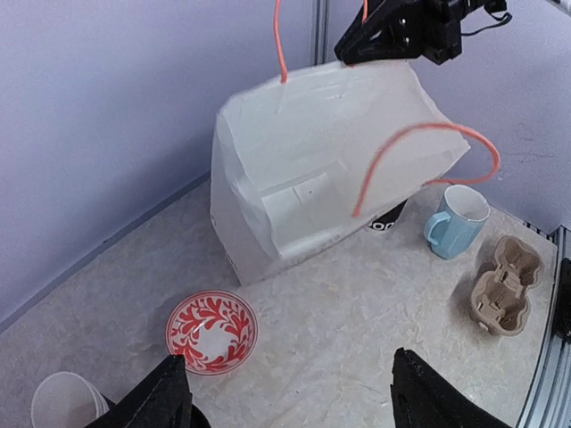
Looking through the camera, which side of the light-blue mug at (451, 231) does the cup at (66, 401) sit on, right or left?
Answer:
left
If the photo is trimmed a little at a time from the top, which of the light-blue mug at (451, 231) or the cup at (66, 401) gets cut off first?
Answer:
the light-blue mug
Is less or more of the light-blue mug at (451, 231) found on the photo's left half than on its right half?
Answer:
less
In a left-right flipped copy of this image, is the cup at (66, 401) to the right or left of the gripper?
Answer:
right
